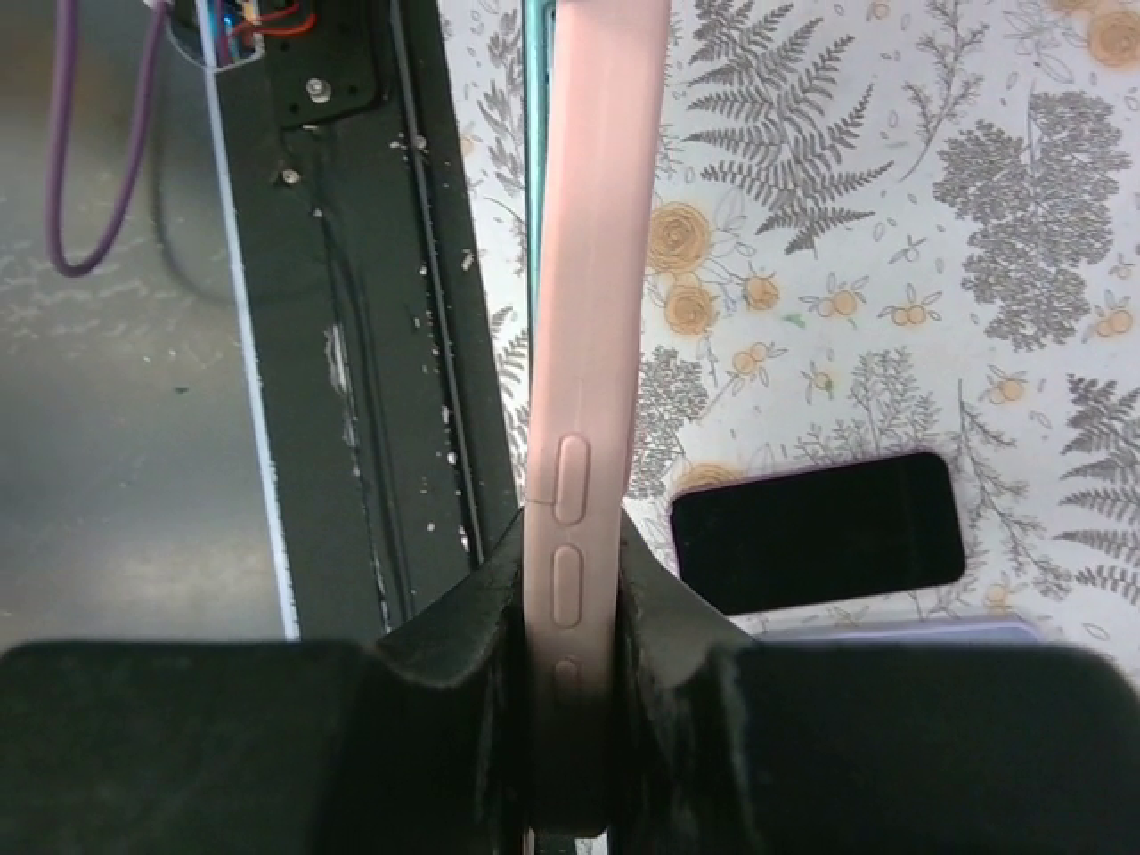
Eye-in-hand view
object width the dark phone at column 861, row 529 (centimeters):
6.8
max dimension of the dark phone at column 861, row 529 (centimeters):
14.3
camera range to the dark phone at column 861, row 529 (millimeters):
362
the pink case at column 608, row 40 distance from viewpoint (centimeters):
7.5
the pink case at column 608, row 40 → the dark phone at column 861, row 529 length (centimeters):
33.4
